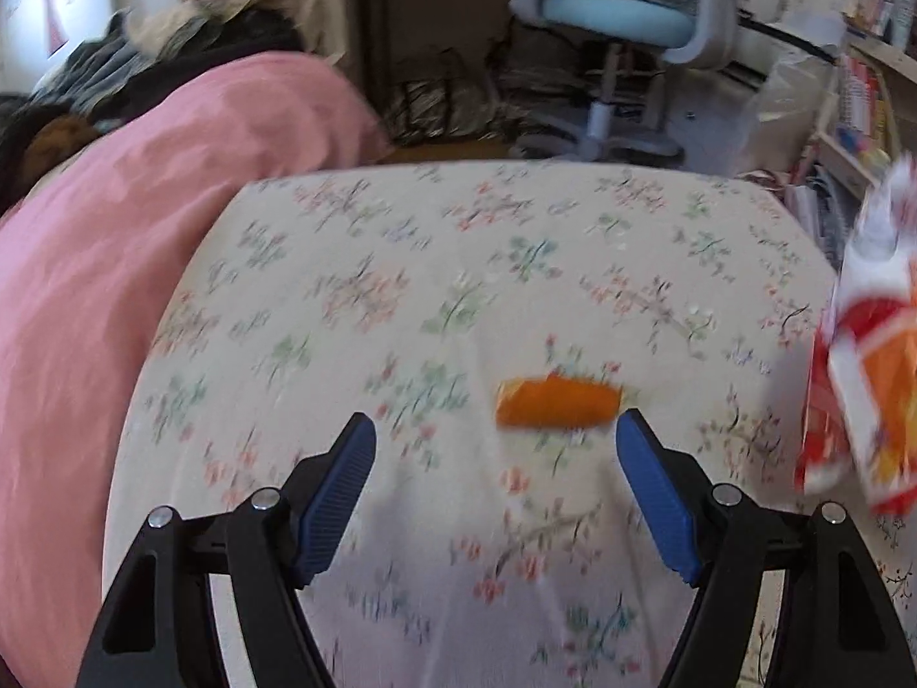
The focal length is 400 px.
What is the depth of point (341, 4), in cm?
63.5
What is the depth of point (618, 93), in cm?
113.8
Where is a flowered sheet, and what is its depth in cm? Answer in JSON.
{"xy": [432, 284], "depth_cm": 21.9}
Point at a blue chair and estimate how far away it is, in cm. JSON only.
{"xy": [626, 13], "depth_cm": 50.9}
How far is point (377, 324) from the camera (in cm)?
19.9
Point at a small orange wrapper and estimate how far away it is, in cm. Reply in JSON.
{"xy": [558, 410], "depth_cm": 16.3}
